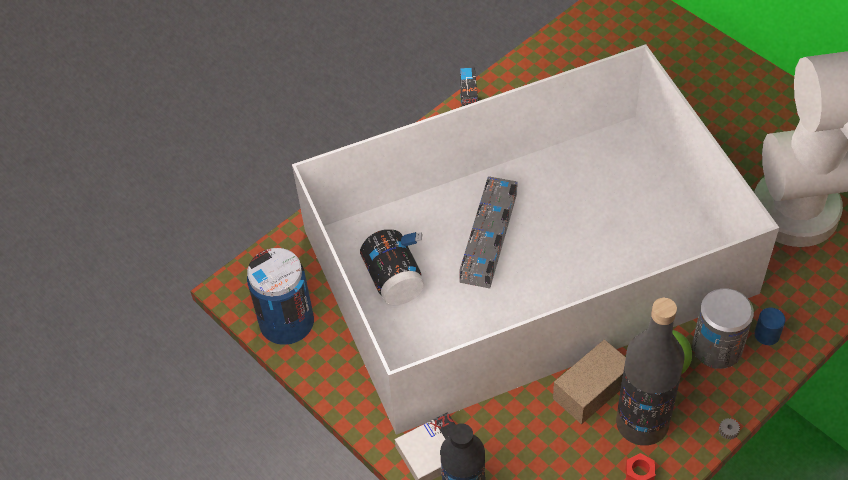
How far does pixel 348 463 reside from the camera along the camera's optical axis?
286.6cm

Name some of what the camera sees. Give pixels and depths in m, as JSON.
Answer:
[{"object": "jar", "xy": [280, 296], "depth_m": 1.863}, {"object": "gear", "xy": [731, 430], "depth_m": 1.837}]

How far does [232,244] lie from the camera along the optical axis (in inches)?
127.36

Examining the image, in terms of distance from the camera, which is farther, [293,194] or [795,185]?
[293,194]

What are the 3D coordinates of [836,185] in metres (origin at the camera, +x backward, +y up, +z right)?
(-1.935, 0.081, 0.616)

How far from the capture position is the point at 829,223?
2.013 meters

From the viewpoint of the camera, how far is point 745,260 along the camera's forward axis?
1883mm

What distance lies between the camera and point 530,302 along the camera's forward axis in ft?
6.527

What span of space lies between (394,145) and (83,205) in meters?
1.561

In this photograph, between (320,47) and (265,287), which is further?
(320,47)

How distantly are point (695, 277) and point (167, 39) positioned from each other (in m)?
2.215

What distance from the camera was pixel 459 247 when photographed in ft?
6.747

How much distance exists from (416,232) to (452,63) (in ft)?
5.135

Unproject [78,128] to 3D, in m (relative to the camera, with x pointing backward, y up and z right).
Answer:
(-3.487, 0.300, -0.930)

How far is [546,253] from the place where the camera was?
204.2 centimetres

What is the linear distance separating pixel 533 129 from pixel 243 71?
64.63 inches

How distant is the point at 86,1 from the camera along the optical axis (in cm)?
377.8
